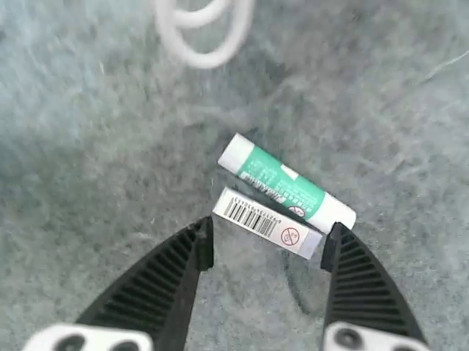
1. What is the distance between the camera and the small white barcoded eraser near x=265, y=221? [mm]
Somewhere near 176 millimeters.
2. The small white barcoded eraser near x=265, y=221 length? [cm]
around 5.9 centimeters
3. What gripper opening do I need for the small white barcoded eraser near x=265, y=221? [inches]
I'd estimate 0.6 inches.
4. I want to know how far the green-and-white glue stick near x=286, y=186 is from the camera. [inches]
It's 6.9 inches away.
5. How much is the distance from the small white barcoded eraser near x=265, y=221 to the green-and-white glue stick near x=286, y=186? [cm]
roughly 2.2 centimeters
